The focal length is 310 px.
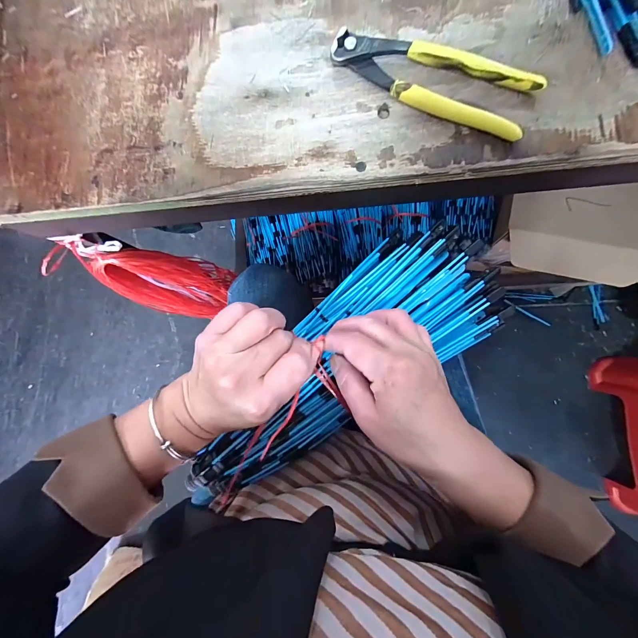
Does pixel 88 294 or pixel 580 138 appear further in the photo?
pixel 88 294

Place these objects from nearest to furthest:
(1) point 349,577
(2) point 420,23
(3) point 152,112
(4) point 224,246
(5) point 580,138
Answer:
(1) point 349,577 < (5) point 580,138 < (2) point 420,23 < (3) point 152,112 < (4) point 224,246

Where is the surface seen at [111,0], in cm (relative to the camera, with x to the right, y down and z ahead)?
(-20.8, -32.0, 31.2)

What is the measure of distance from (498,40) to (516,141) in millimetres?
93

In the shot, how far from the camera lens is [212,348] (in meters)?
0.201

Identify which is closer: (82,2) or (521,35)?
(521,35)

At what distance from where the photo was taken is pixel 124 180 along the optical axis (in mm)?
284

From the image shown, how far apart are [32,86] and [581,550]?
0.585 meters

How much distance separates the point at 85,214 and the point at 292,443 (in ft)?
0.951

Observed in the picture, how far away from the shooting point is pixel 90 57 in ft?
1.003

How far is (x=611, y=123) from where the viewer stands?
0.233 metres

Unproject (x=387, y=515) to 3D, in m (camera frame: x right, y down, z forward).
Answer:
(0.053, 0.152, 0.240)

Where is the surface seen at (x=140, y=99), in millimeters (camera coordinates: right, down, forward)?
(-167, -207, 292)

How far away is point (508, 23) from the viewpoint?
253mm

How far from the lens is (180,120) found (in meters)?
0.284

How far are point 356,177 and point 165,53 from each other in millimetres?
226

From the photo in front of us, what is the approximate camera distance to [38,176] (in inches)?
11.75

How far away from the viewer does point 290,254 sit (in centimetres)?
81.1

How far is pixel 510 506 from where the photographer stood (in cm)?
18.6

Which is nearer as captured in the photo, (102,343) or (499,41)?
(499,41)

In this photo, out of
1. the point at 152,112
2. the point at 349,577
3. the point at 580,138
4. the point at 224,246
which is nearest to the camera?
the point at 349,577

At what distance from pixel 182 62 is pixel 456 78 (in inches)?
9.71

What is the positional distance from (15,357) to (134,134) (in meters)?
1.445
